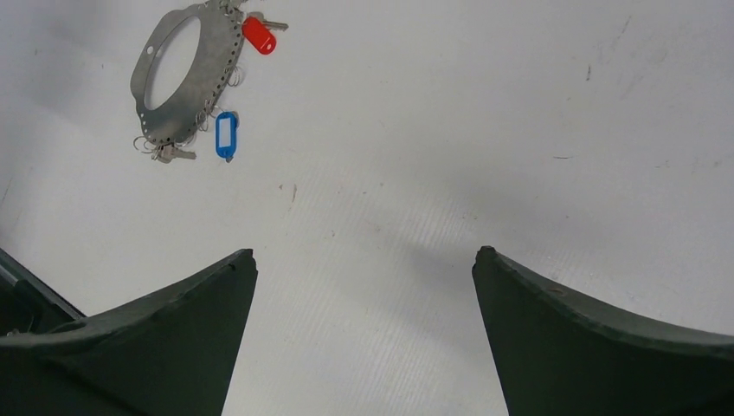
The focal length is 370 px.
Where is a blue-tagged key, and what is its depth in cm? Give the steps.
Location: (225, 134)
Edge pixels: (226, 112), (226, 161)
Size in the image = 161 - 112 = 49 px
Physical size ≈ 5.2 cm
Distance = focal length × physical size / size in the image = 370 × 5.2 / 49 = 39.3 cm
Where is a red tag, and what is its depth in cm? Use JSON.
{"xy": [255, 32], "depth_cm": 38.6}
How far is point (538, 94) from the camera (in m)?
0.297
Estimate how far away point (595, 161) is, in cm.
27.9
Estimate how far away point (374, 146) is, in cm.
33.7
